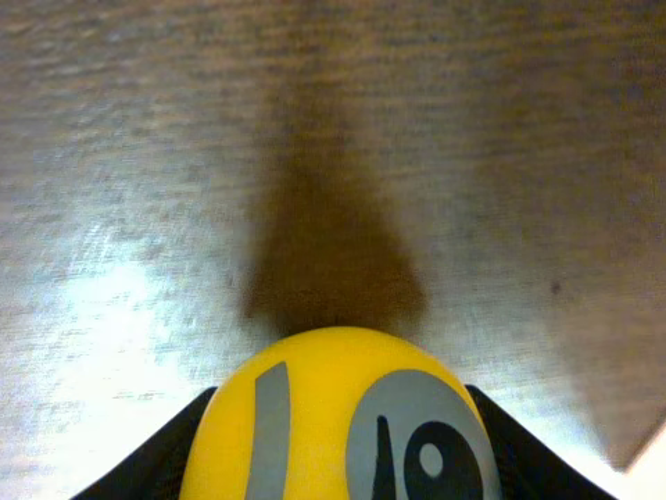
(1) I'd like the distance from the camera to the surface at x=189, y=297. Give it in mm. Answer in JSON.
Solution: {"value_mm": 96}
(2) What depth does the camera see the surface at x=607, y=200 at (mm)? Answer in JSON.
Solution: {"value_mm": 83}
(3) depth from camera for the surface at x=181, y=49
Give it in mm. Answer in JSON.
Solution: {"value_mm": 67}
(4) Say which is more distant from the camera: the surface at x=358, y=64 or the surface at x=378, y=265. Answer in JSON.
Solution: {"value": "surface at x=378, y=265"}
